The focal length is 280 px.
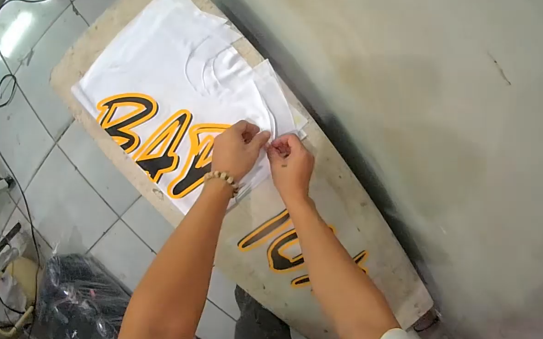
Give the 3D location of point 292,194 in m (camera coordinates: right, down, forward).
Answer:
(0.035, 0.041, 0.472)

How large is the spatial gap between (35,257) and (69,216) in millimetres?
315

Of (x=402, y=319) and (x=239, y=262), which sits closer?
(x=239, y=262)

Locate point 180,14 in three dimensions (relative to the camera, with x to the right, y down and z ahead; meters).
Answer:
(-0.176, -0.308, 0.475)

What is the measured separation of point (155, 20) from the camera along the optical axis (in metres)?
0.472

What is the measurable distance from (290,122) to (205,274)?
34.6 centimetres

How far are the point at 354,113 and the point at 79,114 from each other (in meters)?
0.560

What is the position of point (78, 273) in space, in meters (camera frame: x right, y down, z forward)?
(-0.714, 0.375, 0.813)

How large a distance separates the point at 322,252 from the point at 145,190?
38.0 cm

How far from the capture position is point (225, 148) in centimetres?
46.5

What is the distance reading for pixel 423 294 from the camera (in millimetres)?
740

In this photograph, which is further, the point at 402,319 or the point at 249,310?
the point at 402,319

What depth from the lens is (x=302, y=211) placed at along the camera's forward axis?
45.4 cm

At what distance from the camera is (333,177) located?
23.98 inches

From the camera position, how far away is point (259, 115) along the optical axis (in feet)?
1.770

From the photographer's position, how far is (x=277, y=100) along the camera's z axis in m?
0.555

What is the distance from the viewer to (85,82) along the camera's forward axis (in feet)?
1.554

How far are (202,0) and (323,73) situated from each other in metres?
0.282

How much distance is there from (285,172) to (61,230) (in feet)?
3.205

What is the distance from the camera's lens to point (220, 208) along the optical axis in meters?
0.393
